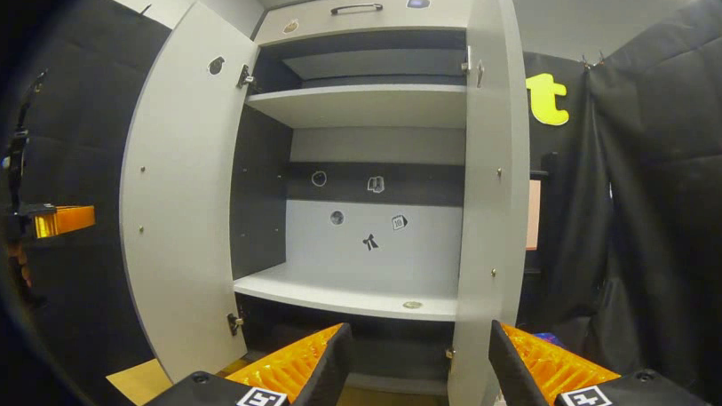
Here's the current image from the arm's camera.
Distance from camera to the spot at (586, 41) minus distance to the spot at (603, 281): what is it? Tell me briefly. 0.138 metres.
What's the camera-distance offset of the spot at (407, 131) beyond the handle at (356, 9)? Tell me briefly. 0.231 metres farther.
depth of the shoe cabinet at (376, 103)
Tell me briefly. 0.551 metres or so.
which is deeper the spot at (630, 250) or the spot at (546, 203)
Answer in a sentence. The spot at (546, 203) is further away.
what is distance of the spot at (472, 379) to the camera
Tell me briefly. Roughly 0.244 metres from the viewpoint.
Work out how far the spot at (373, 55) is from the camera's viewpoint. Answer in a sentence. It's 0.610 metres away.
